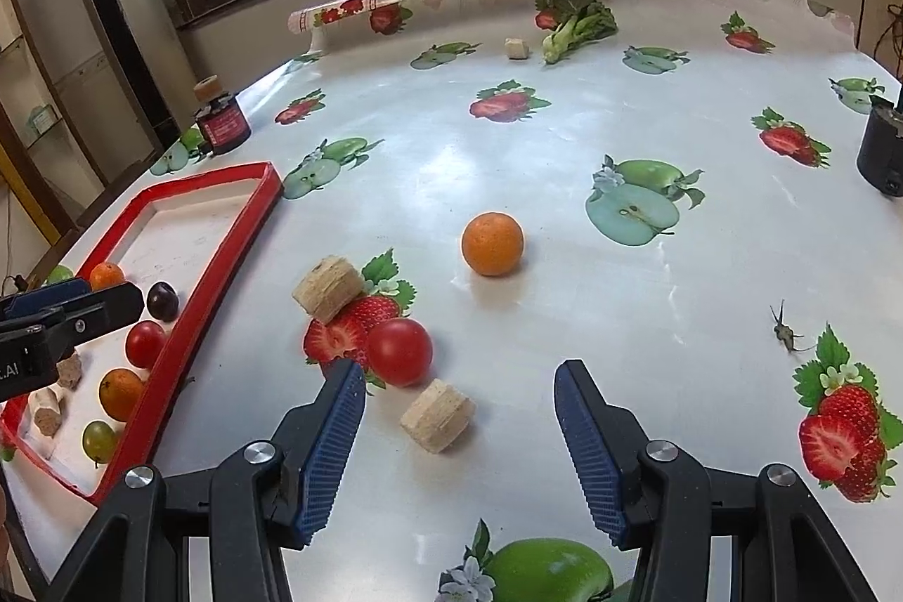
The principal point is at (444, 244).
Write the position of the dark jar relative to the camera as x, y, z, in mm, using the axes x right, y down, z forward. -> (-275, -159, 437)
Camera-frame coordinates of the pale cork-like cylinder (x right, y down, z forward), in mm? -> (-7, 64, 167)
